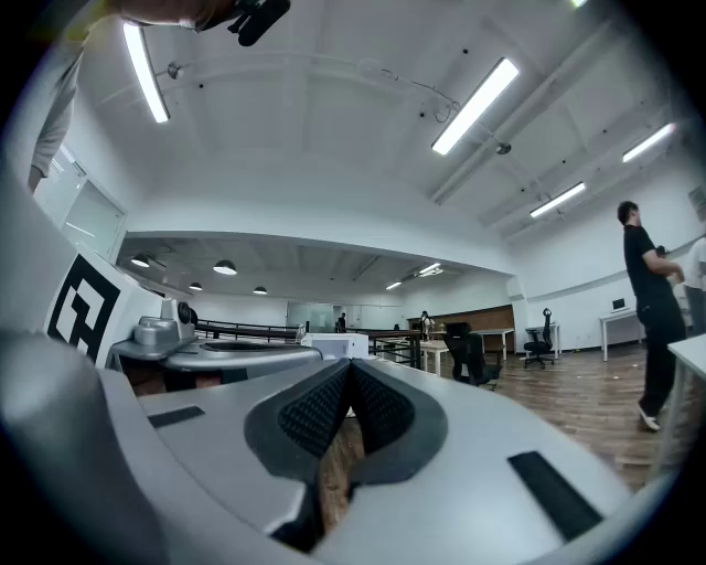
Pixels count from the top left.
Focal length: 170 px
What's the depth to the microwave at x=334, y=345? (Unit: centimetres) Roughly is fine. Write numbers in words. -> One hundred thirty-six centimetres
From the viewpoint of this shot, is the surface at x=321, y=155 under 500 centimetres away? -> Yes
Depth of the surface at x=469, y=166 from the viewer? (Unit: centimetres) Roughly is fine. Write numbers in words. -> Two hundred nine centimetres
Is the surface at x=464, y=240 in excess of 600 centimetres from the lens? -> No
